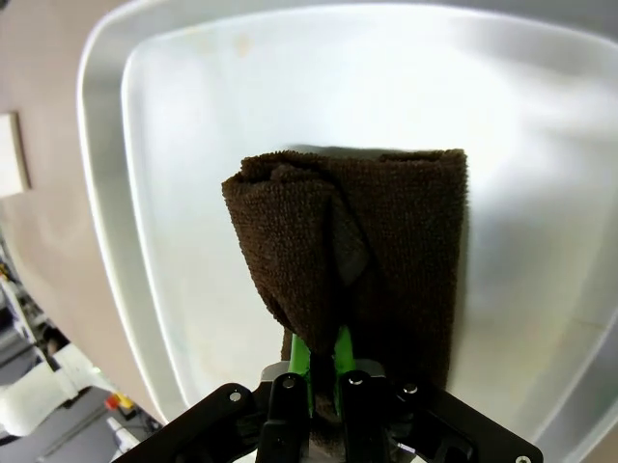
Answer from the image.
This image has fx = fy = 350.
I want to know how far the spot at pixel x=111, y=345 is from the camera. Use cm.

38.7 cm.

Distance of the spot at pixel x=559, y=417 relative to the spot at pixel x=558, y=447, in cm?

2.3 cm.

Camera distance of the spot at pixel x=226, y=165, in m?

0.162 m.

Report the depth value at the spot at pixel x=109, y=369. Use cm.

45.3 cm.

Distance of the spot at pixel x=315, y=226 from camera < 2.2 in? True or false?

False.

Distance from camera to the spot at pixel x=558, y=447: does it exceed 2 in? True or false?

True.

